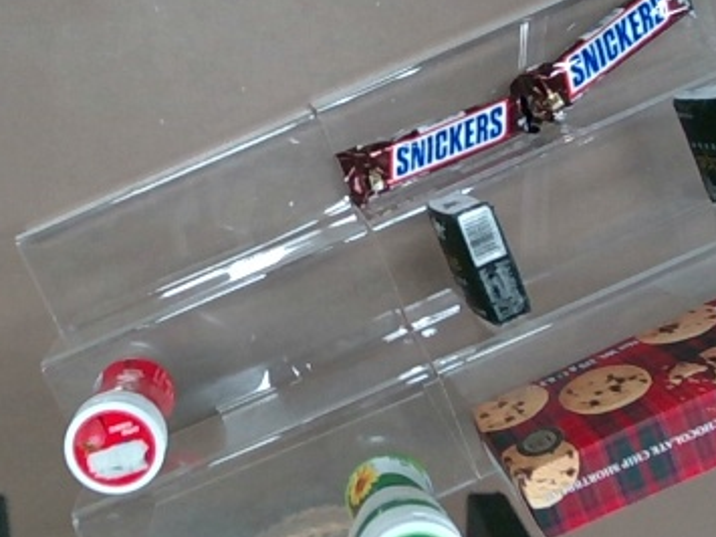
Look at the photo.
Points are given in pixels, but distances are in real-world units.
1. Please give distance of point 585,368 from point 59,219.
About 36.4 cm apart.
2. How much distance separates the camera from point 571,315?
Close to 47.6 cm.
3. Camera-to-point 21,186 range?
Point 21,186 sits about 55.1 cm away.
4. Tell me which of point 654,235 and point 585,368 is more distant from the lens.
That would be point 654,235.
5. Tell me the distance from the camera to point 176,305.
Maybe 57.5 cm.
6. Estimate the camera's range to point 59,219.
It's about 55.6 cm away.
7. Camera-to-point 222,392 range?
Roughly 60.0 cm from the viewpoint.
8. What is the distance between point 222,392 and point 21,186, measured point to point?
It's about 21.0 cm.
